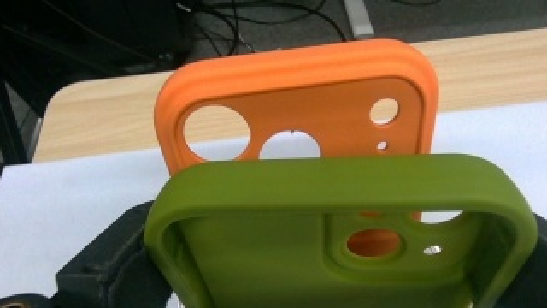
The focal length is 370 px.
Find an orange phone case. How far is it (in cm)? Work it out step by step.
Pixel: (308, 89)
Opposite edges: (156, 114), (437, 93)
Size in the image = √((437 - 156)² + (114 - 93)²) = 282 px
Actual size ≈ 7.0 cm
Depth = focal length × actual size / size in the image = 370 × 7.0 / 282 = 9.2 cm
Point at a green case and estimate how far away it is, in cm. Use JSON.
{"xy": [339, 293], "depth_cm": 9.3}
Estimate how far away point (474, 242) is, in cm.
8.2
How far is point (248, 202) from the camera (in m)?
0.07
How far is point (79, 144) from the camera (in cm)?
29.7
